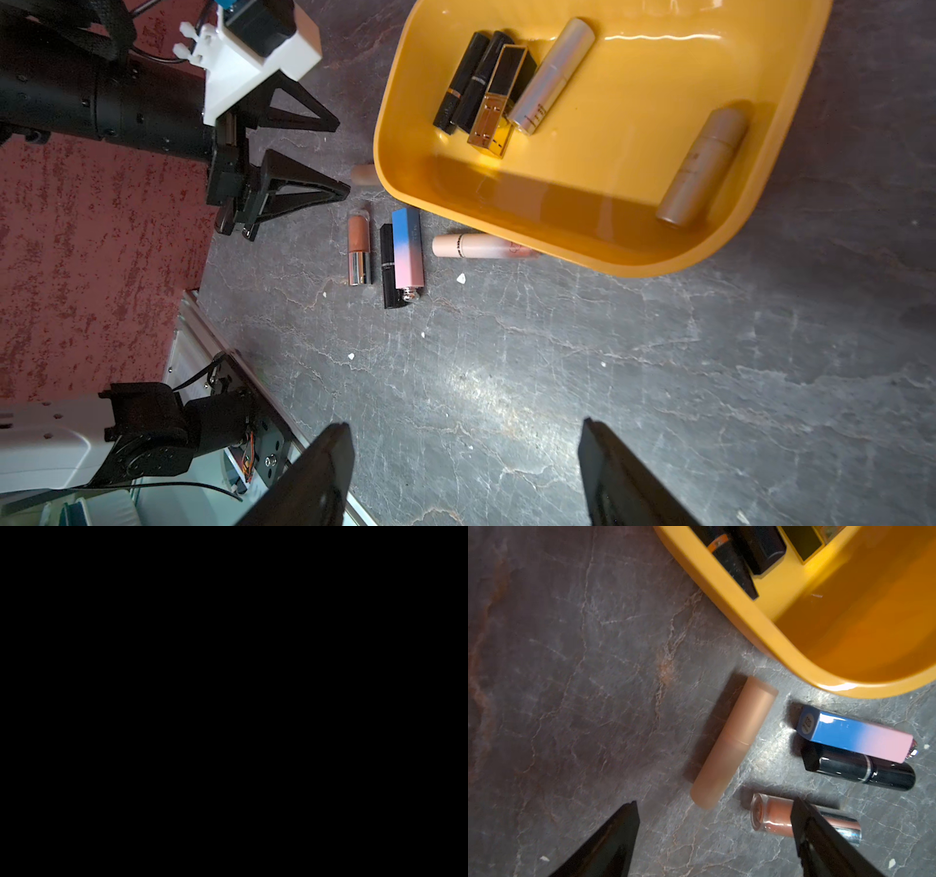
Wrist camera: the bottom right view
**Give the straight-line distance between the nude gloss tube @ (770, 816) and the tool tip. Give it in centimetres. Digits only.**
5.7

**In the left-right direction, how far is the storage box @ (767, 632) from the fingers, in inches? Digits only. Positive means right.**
0.6

